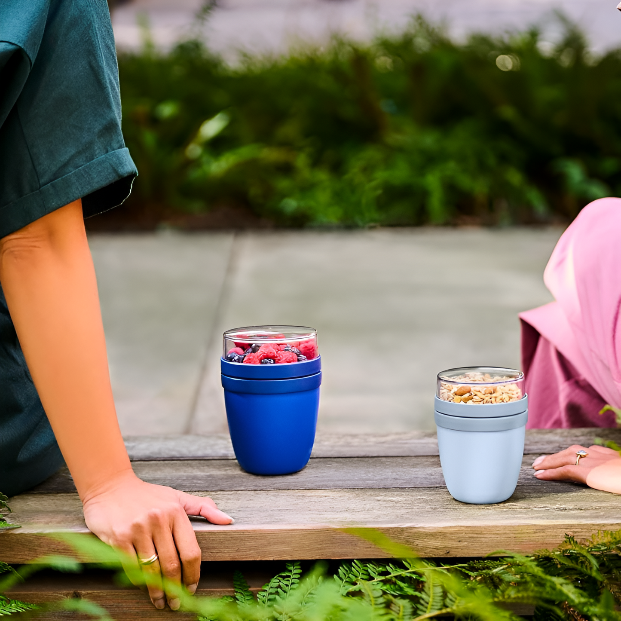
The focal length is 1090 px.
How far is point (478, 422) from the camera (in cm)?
105.5
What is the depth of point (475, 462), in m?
1.066
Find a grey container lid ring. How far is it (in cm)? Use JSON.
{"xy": [482, 408], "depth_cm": 105.0}
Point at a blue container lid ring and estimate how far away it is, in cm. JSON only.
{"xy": [270, 369], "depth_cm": 113.5}
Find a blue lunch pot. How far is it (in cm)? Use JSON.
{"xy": [271, 409], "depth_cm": 114.9}
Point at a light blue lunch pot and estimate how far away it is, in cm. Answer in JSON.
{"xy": [481, 448], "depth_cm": 106.2}
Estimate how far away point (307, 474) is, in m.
1.187
